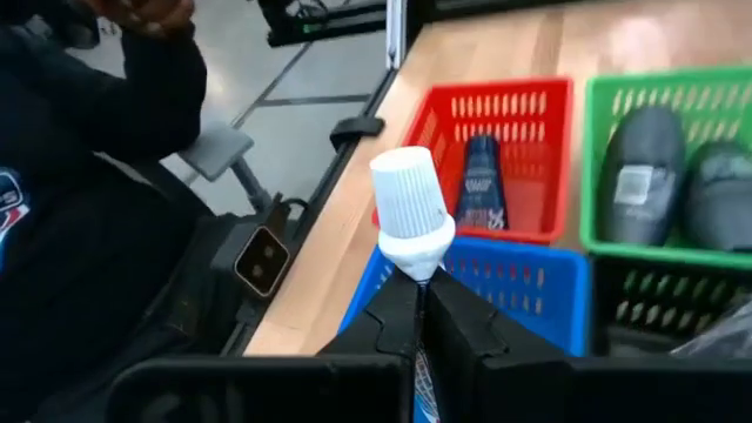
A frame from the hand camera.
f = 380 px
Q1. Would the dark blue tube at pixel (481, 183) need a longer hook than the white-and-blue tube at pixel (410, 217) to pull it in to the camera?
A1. yes

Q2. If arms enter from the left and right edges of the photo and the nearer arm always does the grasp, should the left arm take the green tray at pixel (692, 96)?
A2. no

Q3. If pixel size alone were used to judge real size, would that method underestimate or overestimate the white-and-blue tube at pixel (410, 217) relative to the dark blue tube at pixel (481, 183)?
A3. overestimate

